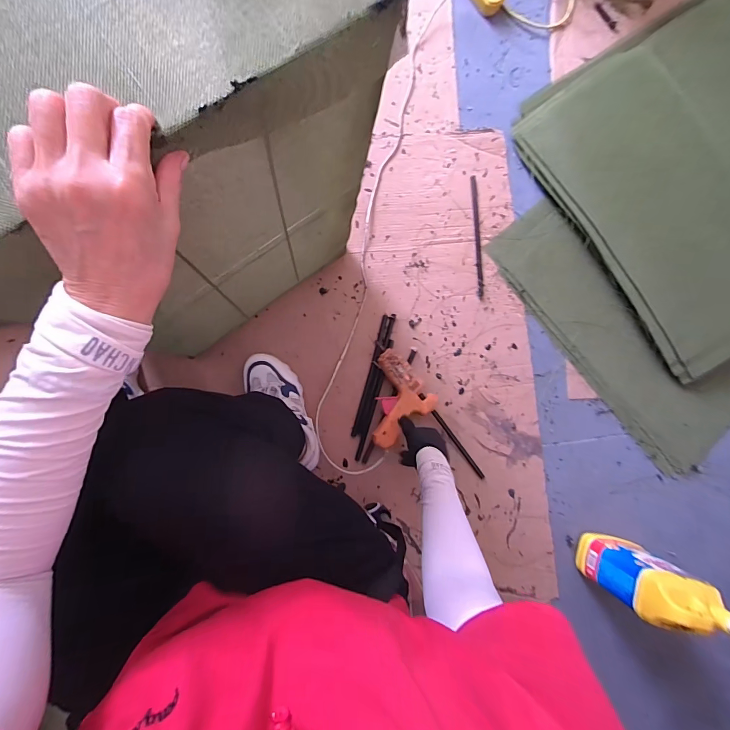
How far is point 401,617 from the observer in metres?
0.35

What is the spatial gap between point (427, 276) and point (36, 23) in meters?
0.70

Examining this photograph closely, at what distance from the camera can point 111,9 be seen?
254mm

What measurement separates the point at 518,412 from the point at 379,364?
0.34 m

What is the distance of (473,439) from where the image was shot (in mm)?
849

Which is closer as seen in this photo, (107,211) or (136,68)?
(107,211)

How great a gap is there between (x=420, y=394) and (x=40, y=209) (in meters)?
0.68

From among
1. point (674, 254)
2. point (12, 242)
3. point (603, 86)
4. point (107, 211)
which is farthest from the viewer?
point (674, 254)

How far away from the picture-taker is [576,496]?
890 mm

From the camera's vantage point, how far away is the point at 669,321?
885 millimetres

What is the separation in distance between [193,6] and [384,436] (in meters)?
0.67

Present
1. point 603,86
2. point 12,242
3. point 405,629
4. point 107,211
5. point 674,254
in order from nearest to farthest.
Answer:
point 107,211, point 12,242, point 405,629, point 603,86, point 674,254

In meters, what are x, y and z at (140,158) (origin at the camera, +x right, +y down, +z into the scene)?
(-0.128, -0.117, 0.218)

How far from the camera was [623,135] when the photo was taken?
2.708 ft

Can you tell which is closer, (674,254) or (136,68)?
(136,68)

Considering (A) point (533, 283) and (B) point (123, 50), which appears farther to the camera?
(A) point (533, 283)

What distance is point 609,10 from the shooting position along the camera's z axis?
3.001 feet

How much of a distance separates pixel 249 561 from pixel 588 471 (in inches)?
31.36

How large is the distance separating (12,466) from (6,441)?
17 mm

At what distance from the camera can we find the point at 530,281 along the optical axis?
34.38 inches

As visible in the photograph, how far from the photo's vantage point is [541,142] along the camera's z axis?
0.84 m

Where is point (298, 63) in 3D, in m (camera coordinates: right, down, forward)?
(-0.046, -0.210, 0.267)

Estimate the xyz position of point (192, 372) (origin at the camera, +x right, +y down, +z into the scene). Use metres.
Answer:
(-0.356, 0.015, 0.791)
